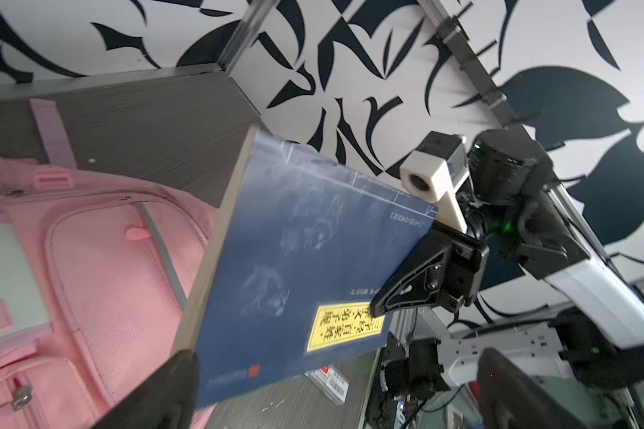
- After rotating the photo 90 degrees clockwise, is the blue book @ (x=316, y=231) higher or lower than the grey reflective strip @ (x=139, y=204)? Return JSON.
- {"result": "lower"}
- Suppose someone insists the blue book is not closer to the camera than the grey reflective strip. Are they wrong or right? Return JSON.
- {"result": "wrong"}
- Rebuilding this photo as paper cutout layers, should the grey reflective strip be placed behind the blue book? Return JSON.
- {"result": "yes"}
- Would a gripper moving from the grey reflective strip to the blue book need to go leftward in the frame? Return JSON.
- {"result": "no"}
